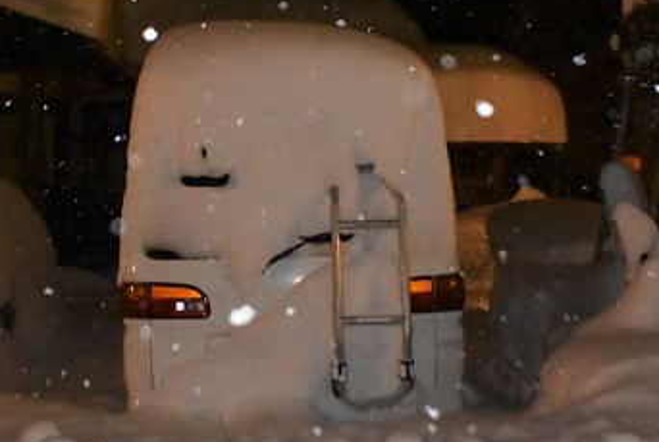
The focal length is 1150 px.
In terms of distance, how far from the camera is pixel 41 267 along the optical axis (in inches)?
359

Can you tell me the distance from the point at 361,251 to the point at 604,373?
1251 millimetres

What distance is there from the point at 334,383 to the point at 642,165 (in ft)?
23.7

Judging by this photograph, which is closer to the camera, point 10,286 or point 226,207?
point 226,207

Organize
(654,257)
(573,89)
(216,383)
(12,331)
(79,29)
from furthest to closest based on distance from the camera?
(573,89), (79,29), (12,331), (654,257), (216,383)

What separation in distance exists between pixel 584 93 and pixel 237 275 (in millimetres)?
15412

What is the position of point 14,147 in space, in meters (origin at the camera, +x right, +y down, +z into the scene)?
(-4.84, -1.13, 17.49)

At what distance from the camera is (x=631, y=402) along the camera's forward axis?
4.73 meters

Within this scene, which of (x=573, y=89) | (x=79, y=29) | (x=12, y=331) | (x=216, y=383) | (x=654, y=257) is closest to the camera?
(x=216, y=383)

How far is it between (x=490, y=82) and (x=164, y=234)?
10700mm

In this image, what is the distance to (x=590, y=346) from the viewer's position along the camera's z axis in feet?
19.5

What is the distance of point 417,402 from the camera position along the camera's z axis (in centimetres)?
558

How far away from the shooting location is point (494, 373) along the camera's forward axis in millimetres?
8200

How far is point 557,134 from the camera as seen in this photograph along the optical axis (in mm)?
16019

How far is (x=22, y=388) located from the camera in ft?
25.3

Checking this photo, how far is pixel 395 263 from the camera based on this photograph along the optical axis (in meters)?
5.51

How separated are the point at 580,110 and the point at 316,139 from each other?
1510 cm

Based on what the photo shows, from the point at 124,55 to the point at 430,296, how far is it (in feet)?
32.1

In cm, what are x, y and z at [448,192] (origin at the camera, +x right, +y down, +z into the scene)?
(59, -14, 574)

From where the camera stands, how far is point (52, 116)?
18.5 meters

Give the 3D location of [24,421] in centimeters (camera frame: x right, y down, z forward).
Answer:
(-155, 101, 579)

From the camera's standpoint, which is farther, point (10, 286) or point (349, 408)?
point (10, 286)
